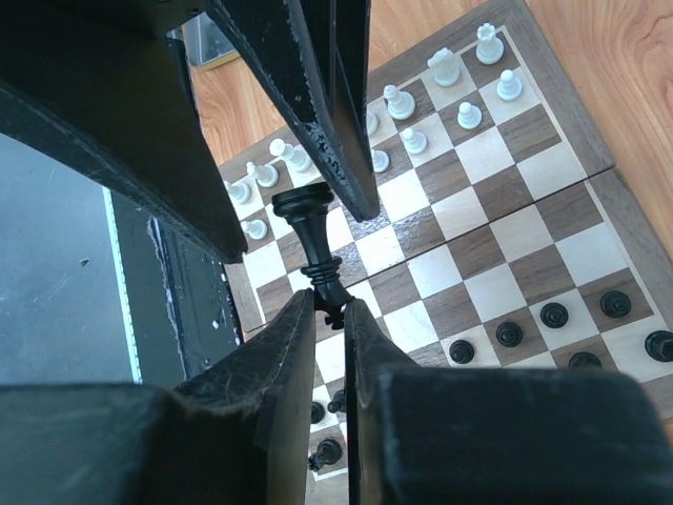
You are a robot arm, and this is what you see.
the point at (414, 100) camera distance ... 324 millimetres
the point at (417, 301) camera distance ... 310 millimetres
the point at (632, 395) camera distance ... 33 millimetres
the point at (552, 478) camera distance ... 29 millimetres
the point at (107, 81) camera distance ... 123 millimetres
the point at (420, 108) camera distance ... 322 millimetres
